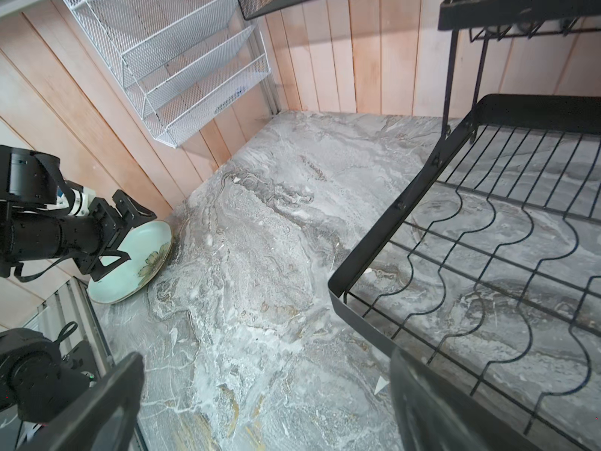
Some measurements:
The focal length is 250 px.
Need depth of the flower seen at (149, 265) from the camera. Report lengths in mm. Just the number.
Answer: 483
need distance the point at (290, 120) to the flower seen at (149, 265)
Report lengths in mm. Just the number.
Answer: 523
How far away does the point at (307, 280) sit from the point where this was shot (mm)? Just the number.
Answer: 385
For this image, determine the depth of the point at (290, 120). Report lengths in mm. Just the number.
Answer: 735
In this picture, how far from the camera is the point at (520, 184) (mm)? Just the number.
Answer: 396
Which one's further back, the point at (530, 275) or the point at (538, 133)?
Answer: point at (538, 133)
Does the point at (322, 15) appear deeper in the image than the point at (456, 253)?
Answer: Yes
